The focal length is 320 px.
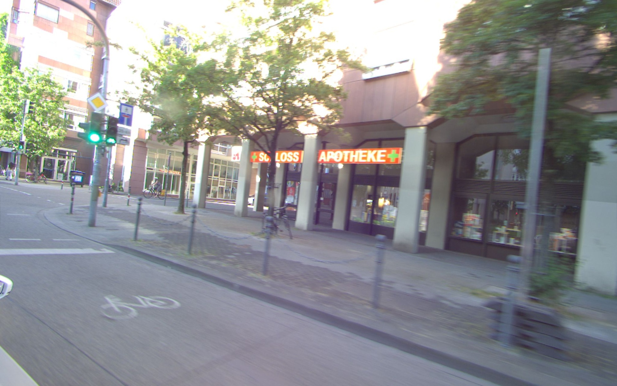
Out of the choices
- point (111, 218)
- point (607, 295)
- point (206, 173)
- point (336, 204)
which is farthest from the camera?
point (206, 173)

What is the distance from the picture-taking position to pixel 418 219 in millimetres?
10708

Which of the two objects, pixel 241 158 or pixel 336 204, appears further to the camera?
pixel 241 158

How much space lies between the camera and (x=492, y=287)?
711cm

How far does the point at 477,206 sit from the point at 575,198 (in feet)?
9.88

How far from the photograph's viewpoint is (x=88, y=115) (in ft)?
127

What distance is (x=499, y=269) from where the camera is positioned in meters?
9.45

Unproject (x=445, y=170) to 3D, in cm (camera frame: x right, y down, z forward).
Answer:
(546, -122, 1278)

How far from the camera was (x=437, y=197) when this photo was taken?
42.4 ft

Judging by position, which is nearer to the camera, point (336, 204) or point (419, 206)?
point (419, 206)

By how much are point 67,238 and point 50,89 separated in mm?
33322

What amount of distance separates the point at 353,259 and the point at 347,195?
784 centimetres

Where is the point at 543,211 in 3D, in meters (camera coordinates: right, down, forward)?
(4.29, 0.17, 5.82)

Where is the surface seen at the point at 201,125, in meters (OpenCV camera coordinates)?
(-4.70, -3.17, 13.75)

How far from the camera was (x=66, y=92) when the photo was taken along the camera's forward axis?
117 ft

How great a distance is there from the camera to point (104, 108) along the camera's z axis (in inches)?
358

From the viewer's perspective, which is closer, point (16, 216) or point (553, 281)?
point (553, 281)

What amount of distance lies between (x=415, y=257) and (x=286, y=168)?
11.1 metres

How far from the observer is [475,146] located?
14.2 metres

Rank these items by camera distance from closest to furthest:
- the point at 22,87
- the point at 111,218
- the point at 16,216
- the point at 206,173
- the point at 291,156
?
the point at 16,216, the point at 111,218, the point at 291,156, the point at 206,173, the point at 22,87

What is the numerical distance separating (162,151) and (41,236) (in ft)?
103

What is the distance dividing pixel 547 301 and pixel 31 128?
37.3 meters

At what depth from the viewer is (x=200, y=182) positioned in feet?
68.0
